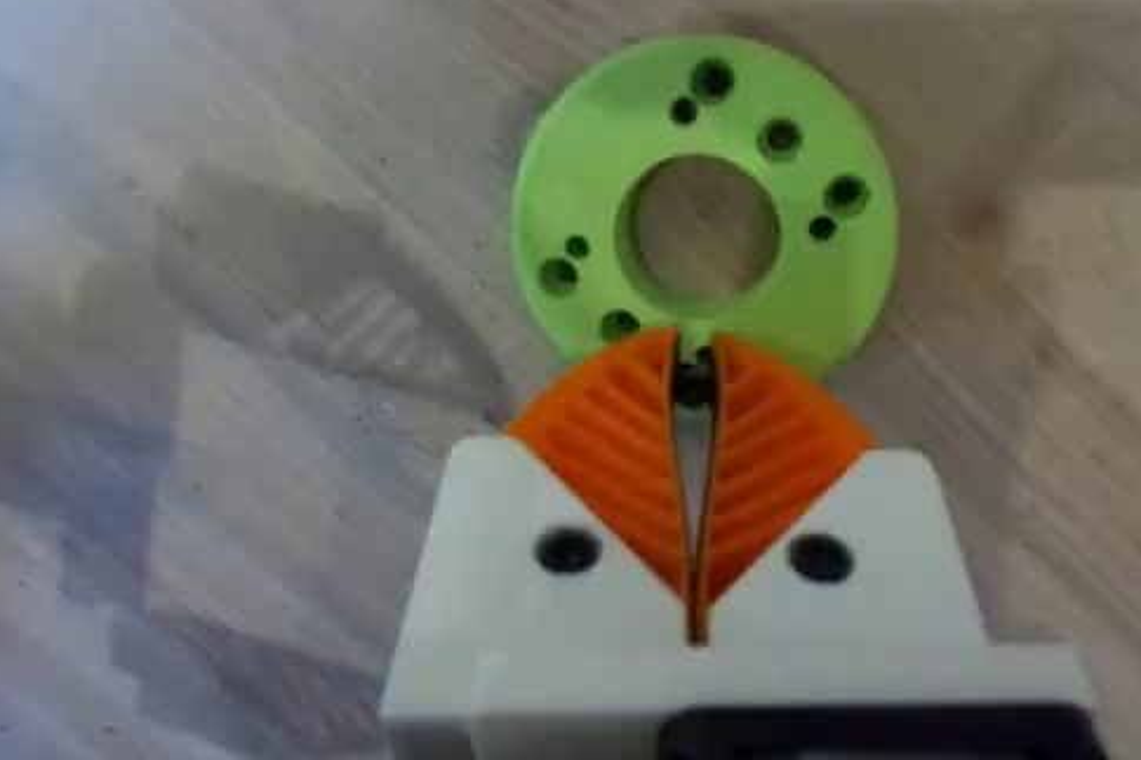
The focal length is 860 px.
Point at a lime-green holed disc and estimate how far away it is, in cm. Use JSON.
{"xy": [688, 97], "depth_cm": 19.8}
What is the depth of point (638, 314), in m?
0.214
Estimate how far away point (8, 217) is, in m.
0.240
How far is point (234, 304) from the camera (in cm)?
23.7
